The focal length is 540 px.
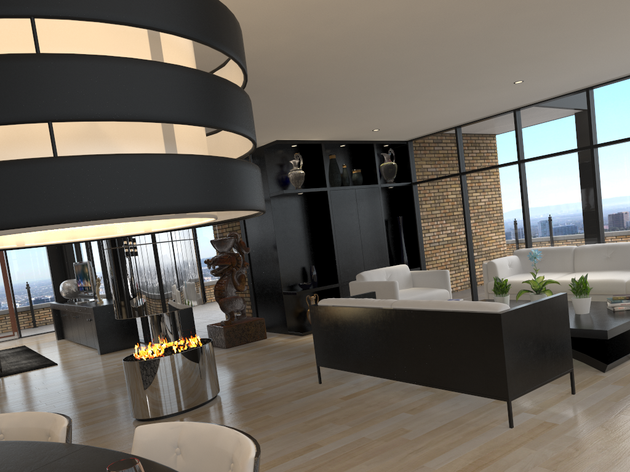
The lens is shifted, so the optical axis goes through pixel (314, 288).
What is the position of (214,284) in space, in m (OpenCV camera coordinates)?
(-1.51, -0.05, 8.17)

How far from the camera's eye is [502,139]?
7.63 metres

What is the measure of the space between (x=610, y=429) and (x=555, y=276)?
142 inches

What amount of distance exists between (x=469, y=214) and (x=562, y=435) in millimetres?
5442

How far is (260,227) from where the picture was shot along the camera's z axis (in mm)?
8074

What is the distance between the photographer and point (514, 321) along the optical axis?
11.4 feet

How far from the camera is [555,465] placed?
2.90 m

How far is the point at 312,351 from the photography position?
21.6 ft

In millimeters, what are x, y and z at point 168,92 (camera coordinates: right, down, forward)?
(-158, -211, 586)

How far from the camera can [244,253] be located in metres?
7.85

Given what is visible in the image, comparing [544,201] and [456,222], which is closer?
[544,201]

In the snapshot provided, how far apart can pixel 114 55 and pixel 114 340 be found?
27.3 feet

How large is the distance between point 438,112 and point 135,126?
683cm

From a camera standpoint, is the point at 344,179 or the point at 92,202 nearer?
the point at 92,202

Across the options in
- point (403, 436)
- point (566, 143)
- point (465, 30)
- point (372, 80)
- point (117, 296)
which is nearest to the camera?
point (403, 436)

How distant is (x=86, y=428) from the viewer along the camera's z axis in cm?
464

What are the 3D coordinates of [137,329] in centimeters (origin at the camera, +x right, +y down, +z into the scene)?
(-280, 66, 858)

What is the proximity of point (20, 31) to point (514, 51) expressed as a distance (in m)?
4.95

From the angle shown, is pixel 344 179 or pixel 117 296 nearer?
pixel 117 296

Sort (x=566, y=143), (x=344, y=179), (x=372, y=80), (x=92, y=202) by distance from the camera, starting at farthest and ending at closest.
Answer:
(x=344, y=179), (x=566, y=143), (x=372, y=80), (x=92, y=202)

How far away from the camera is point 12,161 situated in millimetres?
515

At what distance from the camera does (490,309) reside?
352 centimetres

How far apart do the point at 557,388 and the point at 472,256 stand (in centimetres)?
444
